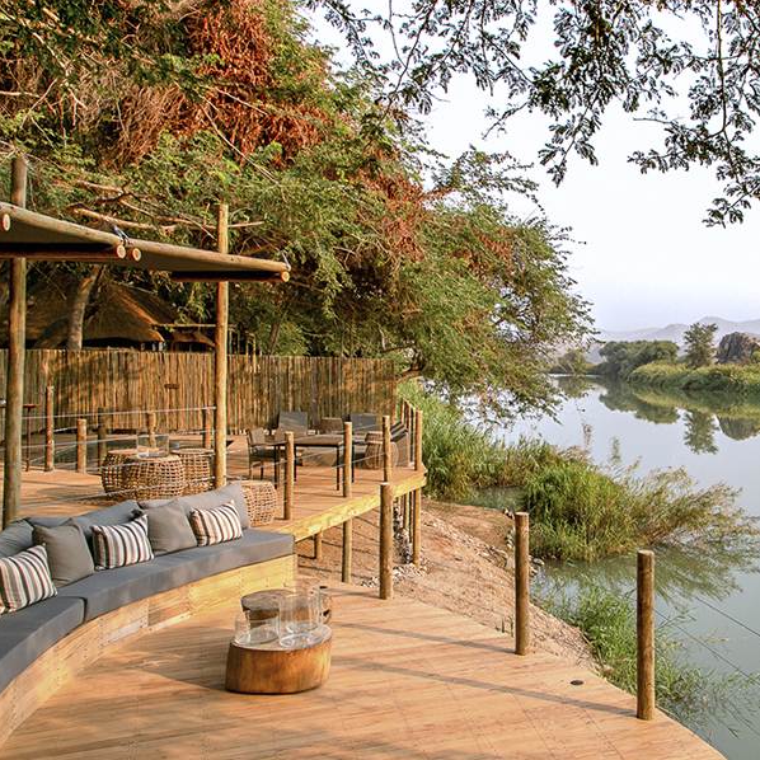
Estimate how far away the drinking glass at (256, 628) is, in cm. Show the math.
Edge pixels: (234, 628), (278, 628)
Actual size ≈ 22.8 cm
Size in pixels = 278 - 234 = 44 px
Focal length ≈ 710 px
Depth = focal length × actual size / size in pixels = 710 × 22.8 / 44 = 367.9 cm
